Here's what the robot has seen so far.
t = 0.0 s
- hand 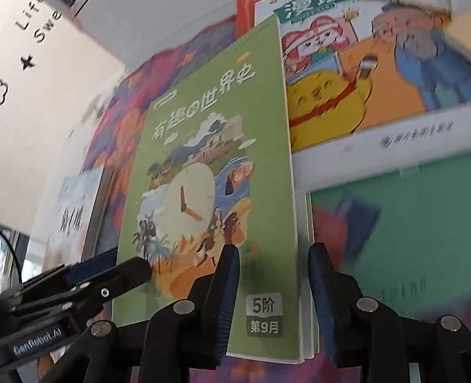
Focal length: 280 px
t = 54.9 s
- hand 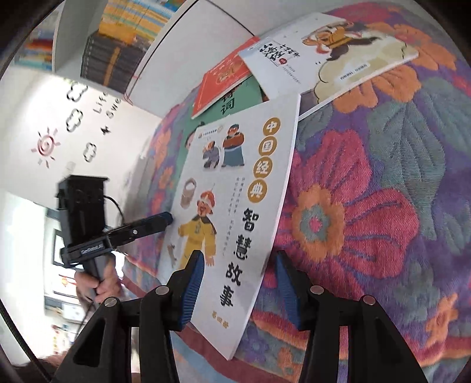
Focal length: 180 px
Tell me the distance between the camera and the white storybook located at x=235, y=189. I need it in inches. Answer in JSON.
{"result_in": 6.1}

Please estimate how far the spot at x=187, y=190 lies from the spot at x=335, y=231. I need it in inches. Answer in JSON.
{"result_in": 7.0}

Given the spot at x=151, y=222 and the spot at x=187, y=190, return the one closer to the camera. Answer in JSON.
{"result": "spot at x=151, y=222"}

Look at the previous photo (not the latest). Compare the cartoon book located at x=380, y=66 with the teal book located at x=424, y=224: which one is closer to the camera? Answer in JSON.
{"result": "teal book"}

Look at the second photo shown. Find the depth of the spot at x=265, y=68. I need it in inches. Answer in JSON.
{"result_in": 6.6}

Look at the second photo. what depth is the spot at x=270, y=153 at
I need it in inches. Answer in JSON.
{"result_in": 5.4}

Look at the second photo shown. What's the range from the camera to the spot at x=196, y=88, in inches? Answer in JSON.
{"result_in": 14.5}

